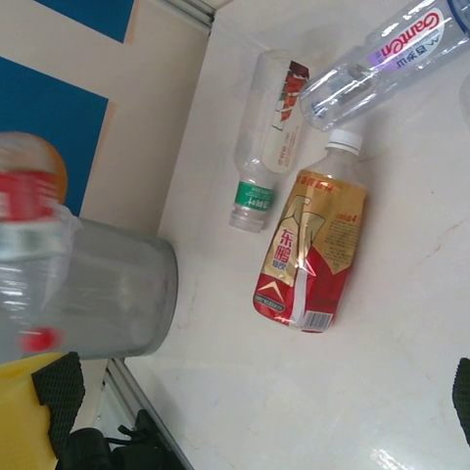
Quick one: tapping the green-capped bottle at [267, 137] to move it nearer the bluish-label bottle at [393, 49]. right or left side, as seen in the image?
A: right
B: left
B
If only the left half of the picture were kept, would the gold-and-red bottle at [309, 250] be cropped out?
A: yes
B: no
A
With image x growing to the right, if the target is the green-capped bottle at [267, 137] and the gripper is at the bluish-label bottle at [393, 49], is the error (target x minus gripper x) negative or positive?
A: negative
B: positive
A
